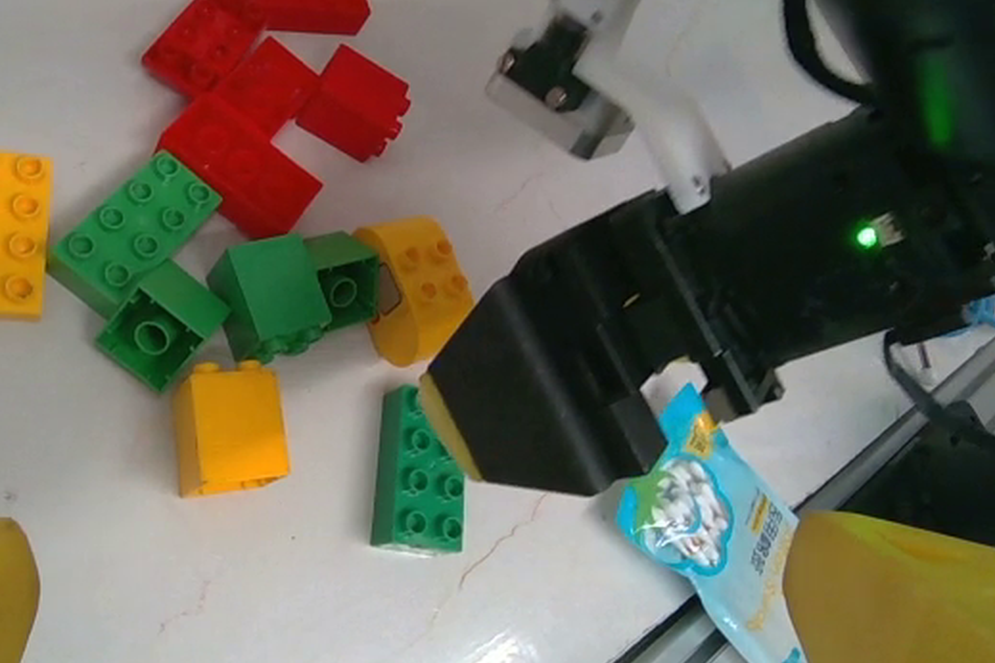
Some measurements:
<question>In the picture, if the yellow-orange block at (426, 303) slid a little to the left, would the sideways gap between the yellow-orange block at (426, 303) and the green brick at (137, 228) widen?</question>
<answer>No.</answer>
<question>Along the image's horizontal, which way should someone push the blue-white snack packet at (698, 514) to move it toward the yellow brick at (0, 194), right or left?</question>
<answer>Left.</answer>
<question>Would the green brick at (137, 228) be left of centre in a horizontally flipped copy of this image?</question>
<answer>No.</answer>
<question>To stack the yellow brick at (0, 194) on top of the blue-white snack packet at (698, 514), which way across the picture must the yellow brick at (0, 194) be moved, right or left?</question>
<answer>Right.</answer>
